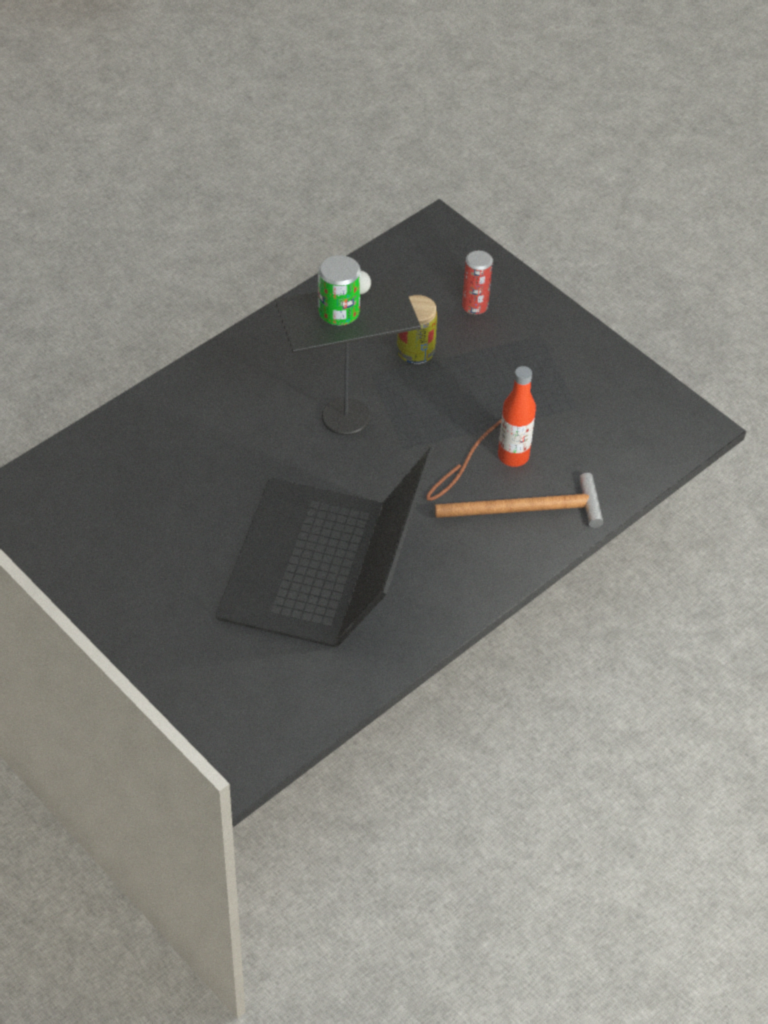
Depth reading at the can at (339, 290)? Use m. Answer: about 3.40 m
What depth does the camera see the jar at (422, 339) at? Use m. Answer: about 3.75 m
what depth is the spot at (502, 451) at
Use m. Answer: about 3.64 m
